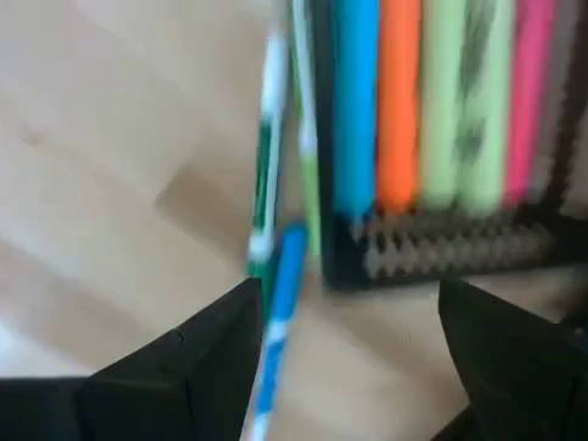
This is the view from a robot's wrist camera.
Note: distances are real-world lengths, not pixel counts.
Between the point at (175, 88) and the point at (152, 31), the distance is 2 cm.
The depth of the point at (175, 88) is 16 cm.
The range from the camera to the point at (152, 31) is 15 cm.
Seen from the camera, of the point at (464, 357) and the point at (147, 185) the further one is the point at (147, 185).
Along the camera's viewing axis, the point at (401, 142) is 15 cm out.
